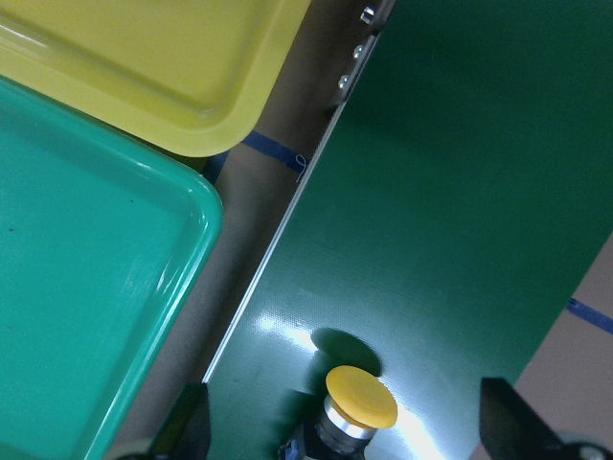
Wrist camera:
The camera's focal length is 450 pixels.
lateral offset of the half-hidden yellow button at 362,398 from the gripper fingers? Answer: 14 millimetres to the right
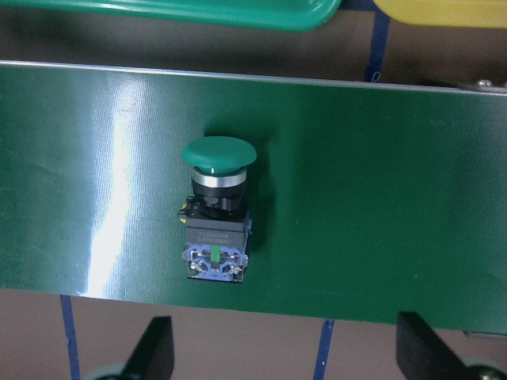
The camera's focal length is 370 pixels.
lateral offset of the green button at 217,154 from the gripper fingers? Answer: 31 millimetres to the left
